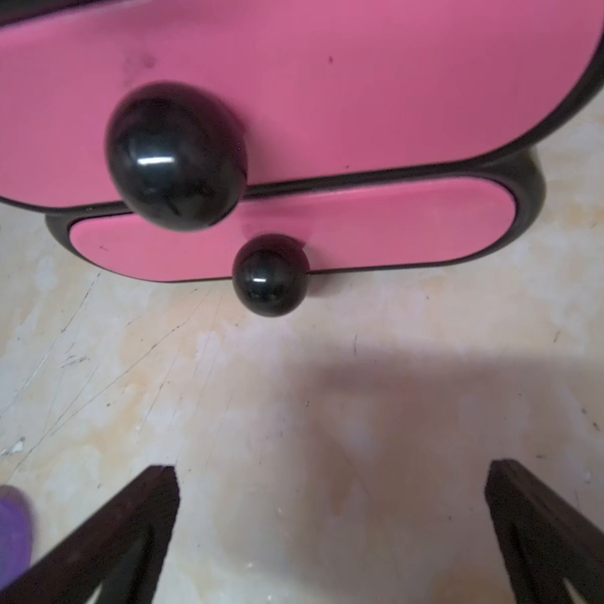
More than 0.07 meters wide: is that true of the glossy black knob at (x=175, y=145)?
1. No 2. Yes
1. No
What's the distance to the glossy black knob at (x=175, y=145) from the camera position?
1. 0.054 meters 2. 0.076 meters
2. 0.076 meters
